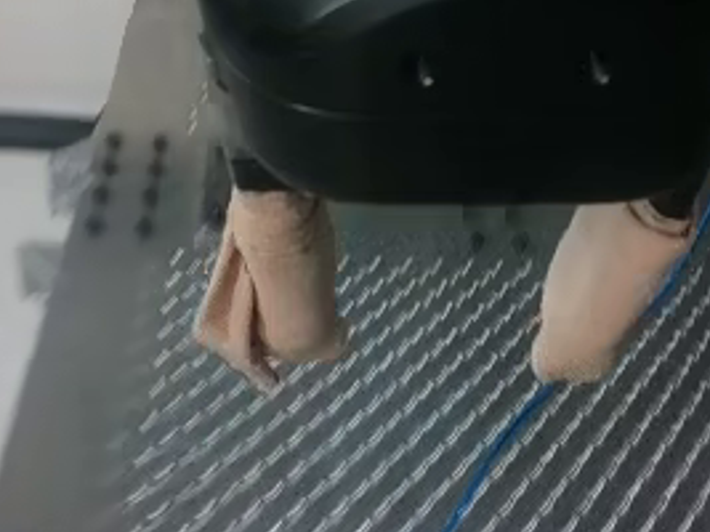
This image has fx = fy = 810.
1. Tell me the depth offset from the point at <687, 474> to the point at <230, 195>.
About 13.4 cm further away.
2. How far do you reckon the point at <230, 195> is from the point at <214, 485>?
About 22.3 cm apart.
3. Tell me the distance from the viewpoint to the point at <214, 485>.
About 37.5 cm from the camera.
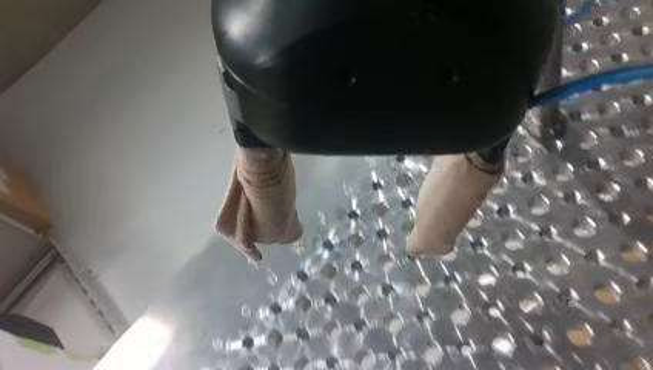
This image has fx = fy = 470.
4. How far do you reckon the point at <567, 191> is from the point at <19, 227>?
About 137.7 cm apart.
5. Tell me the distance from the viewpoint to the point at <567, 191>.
About 20.7 cm from the camera.
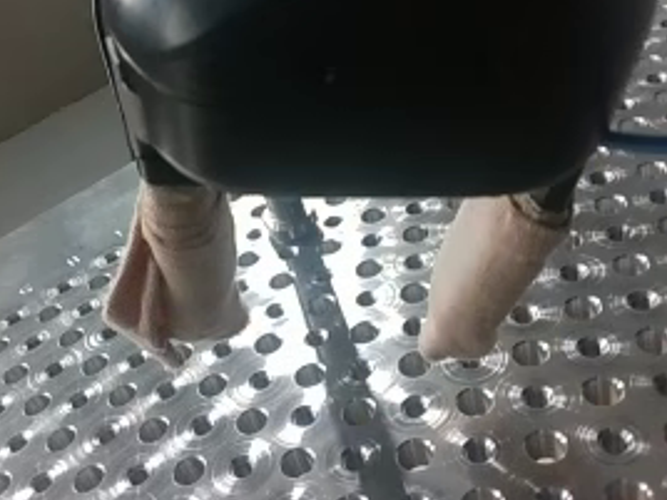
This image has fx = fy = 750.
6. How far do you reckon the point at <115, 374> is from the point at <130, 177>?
About 12.4 cm apart.
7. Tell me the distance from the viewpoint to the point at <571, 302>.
About 19.9 cm from the camera.
